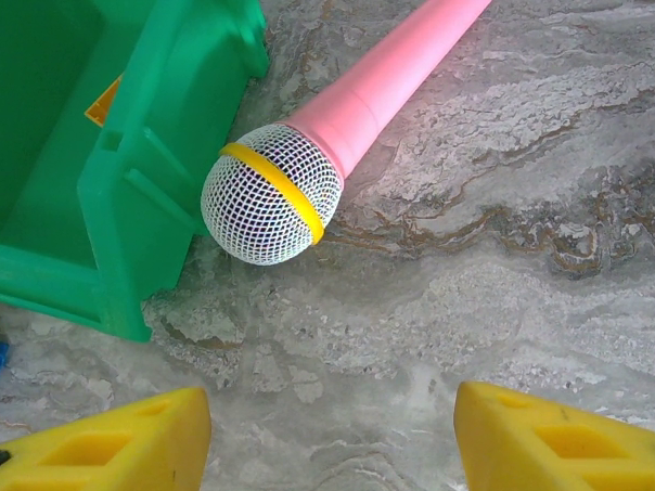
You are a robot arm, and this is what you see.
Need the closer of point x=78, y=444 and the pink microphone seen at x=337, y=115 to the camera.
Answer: point x=78, y=444
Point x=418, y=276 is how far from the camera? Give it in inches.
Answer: 7.1
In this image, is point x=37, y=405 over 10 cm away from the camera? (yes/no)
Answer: yes
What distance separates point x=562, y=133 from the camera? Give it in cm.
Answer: 19.0
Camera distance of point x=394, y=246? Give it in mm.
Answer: 185
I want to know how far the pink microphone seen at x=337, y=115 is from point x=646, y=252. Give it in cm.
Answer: 13.6
